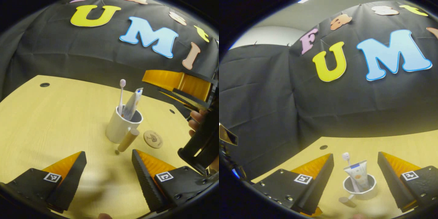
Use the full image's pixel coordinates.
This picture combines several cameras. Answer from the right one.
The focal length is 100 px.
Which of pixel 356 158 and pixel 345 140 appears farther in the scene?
pixel 345 140

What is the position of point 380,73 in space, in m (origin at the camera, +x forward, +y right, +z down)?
(0.397, 0.242, -0.208)

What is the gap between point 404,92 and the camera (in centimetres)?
33.9

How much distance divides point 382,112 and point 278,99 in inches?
34.61

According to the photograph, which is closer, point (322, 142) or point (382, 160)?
point (382, 160)

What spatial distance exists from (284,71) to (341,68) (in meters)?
0.71

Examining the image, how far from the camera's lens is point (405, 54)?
27.4 cm

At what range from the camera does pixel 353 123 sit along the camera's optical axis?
57.9 centimetres

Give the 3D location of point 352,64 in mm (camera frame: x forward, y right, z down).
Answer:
(491, 119, -297)

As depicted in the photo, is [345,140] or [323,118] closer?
[345,140]

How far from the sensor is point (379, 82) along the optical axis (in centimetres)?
41.6

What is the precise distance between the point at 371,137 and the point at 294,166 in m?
0.46

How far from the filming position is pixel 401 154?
0.838ft

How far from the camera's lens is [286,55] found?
91.8 cm

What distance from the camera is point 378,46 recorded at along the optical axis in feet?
1.16

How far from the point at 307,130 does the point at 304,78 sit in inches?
22.33

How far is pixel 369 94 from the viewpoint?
0.47 m
